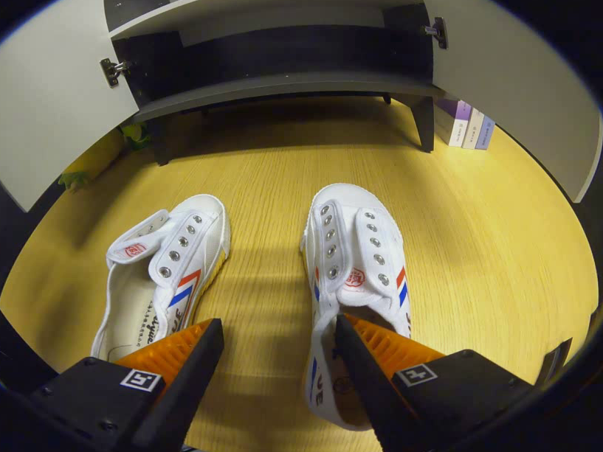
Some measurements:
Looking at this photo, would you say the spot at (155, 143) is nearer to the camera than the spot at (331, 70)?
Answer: no
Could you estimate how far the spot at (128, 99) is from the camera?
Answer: Approximately 23 cm.
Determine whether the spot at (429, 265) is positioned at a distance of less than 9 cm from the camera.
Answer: no
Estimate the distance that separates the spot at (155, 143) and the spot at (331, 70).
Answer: approx 33 cm
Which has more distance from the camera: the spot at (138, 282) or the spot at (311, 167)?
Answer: I think the spot at (311, 167).
